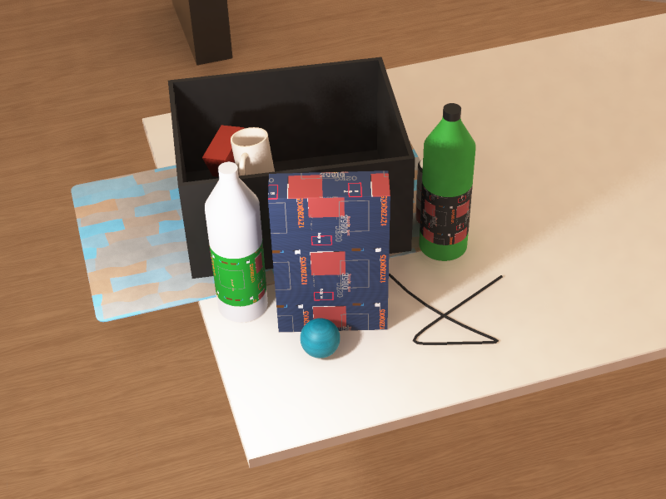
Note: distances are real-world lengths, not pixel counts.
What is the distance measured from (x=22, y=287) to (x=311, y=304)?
152.9cm

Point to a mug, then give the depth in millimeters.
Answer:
(251, 151), 1984 millimeters

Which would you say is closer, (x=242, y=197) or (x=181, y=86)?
(x=242, y=197)

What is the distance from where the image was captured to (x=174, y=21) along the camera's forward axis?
4.129 metres

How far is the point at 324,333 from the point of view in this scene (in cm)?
187.2

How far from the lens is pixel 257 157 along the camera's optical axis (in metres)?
1.994

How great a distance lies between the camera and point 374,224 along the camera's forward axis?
1.784m

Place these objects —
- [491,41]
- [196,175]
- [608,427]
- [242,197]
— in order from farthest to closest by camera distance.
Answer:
[491,41] > [608,427] > [196,175] > [242,197]

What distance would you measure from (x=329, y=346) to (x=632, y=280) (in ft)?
1.860

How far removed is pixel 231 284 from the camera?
1909 millimetres

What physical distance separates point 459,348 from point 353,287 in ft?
0.692

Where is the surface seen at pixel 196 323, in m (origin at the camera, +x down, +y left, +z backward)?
(0.198, 0.369, -3.085)

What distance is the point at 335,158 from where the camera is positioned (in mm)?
2276

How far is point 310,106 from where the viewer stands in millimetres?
2191

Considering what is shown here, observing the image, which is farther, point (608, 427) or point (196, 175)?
point (608, 427)

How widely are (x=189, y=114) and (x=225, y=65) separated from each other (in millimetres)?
1814

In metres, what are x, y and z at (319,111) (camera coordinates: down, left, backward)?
(-0.266, 0.026, -2.201)

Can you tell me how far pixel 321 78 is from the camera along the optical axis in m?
2.149
